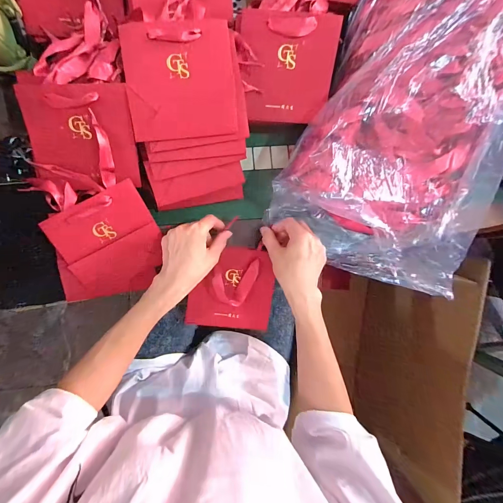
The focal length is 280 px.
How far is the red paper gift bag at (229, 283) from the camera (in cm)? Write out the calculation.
Edges: (188, 295), (273, 295)
True size ≈ 13.9 cm
Size in pixels = 273 - 188 = 85 px
Depth = focal length · true size / size in pixels = 280 · 13.9 / 85 = 45.8 cm
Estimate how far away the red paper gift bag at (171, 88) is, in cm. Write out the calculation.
Edges: (178, 22), (178, 139)
True size ≈ 15.5 cm
Size in pixels = 139 - 22 = 117 px
Depth = focal length · true size / size in pixels = 280 · 15.5 / 117 = 37.1 cm
